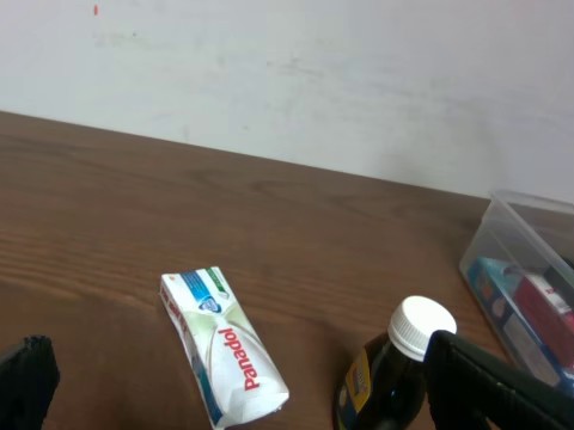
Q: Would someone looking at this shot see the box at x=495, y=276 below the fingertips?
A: No
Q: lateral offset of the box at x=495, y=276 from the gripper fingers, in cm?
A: Right by 26.7 centimetres
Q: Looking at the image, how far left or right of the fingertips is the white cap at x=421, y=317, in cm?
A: Right by 10.2 centimetres
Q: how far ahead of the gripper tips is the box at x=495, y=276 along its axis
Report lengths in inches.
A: 10.0 inches
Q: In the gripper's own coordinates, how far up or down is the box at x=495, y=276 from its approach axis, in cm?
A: Down by 15.5 centimetres
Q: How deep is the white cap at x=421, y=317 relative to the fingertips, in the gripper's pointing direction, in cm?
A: 9.2 centimetres
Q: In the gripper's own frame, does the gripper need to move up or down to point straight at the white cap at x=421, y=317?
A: Down
